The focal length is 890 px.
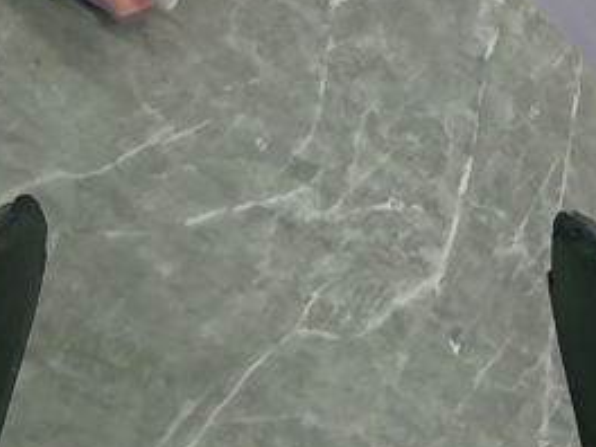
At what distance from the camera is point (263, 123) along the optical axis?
486mm

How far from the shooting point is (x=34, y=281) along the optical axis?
150 millimetres

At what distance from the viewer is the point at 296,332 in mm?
474

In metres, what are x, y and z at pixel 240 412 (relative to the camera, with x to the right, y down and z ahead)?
(-0.028, 0.091, 0.446)

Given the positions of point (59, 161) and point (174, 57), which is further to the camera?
point (174, 57)

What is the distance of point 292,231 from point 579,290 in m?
0.355

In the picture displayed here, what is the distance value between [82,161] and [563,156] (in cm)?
38.4

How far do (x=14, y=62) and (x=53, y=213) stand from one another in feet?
0.235

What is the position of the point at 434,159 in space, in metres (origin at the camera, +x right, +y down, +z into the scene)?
(0.088, -0.042, 0.566)

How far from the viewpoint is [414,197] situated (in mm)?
548

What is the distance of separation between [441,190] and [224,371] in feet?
0.649

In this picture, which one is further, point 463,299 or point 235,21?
point 463,299

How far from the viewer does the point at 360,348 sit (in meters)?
0.500

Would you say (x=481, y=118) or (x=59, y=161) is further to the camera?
(x=481, y=118)

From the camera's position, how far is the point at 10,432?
37.6 centimetres

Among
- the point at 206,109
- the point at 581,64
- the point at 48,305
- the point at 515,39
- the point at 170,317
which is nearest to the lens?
the point at 48,305

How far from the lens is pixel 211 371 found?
1.443 ft

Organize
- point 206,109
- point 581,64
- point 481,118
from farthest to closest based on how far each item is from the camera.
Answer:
point 581,64, point 481,118, point 206,109

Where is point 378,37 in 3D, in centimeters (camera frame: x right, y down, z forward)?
(5.1, -11.9, 55.4)

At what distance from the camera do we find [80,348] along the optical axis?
15.75 inches

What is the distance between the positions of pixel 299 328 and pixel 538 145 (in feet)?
0.867

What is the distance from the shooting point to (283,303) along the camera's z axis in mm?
473

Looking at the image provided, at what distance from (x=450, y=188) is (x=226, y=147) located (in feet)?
0.562
